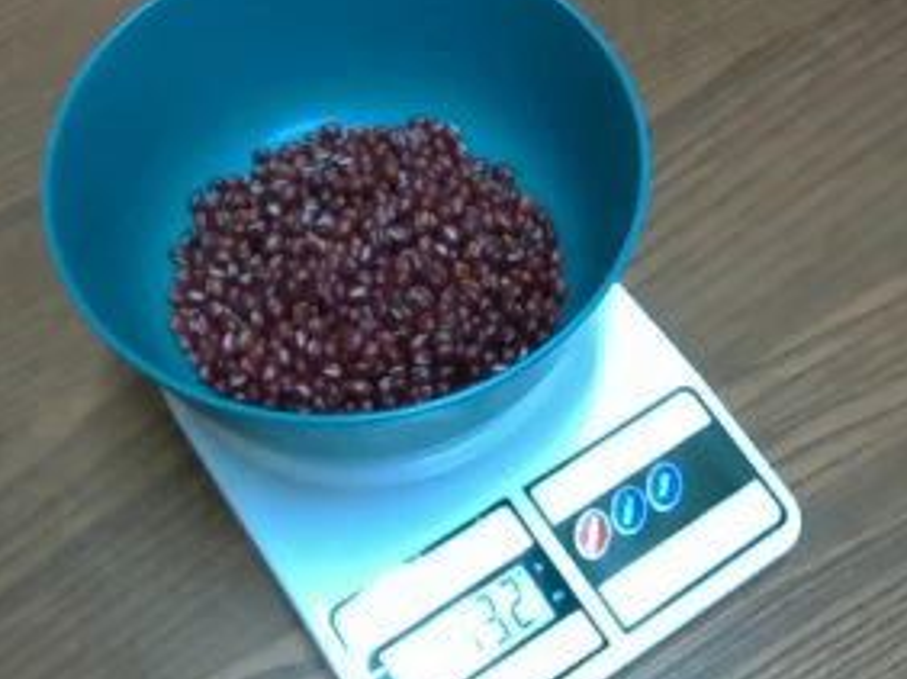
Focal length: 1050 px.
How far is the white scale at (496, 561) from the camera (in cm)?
34.7
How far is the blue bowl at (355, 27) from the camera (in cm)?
31.5
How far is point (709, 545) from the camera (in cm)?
33.3
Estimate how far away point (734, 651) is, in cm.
33.4
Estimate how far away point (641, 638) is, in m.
0.322
